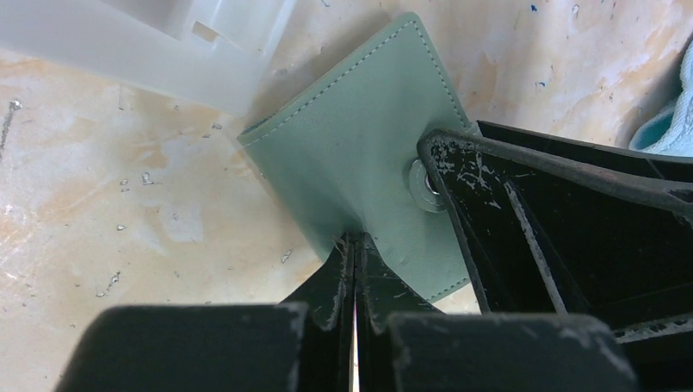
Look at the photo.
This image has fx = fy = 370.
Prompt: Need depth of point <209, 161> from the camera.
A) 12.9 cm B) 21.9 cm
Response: A

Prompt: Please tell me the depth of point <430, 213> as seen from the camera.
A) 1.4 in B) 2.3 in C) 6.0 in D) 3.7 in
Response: C

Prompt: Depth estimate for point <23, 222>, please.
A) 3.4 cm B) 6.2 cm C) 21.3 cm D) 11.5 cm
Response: D

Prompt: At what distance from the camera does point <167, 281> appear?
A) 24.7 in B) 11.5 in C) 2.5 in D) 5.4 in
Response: D

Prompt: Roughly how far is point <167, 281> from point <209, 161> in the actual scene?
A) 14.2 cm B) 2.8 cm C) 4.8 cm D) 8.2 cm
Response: C

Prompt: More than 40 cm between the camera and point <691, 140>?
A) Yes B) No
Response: B

